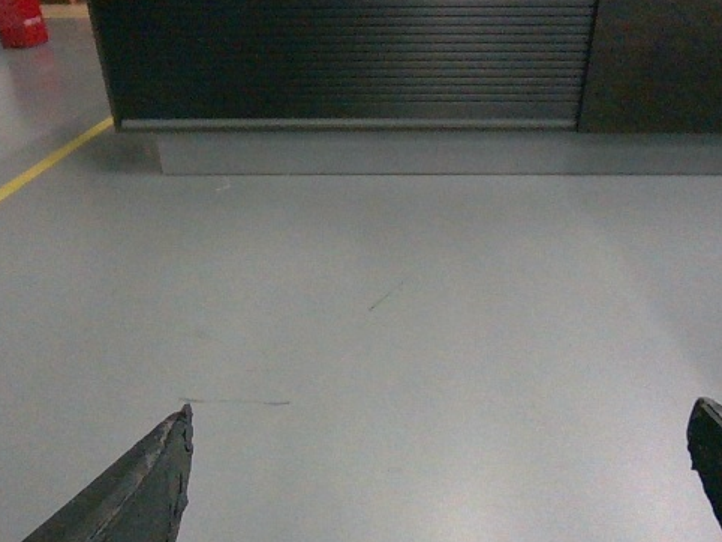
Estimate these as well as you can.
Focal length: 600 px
Input: Say the depth of the spot at (388, 108).
Output: 1.71m
Input: what depth is the spot at (647, 3) at
Output: 1.54m
Input: Is the spot at (465, 9) in front of the spot at (152, 476), as seen from the camera?
Output: no
Input: How far is the spot at (117, 108) from me, looking through this camera?
Output: 1.73m
Input: distance from camera to the spot at (541, 30)?
Output: 1.59m
Input: What's the 3D distance the spot at (647, 3) to the spot at (541, 30)?
Output: 0.27m
Input: Is the separation between the spot at (502, 120) and the camera under 0.8m?
Output: no
Input: Calculate the distance from the spot at (502, 120) to the spot at (388, 108).
Output: 0.32m
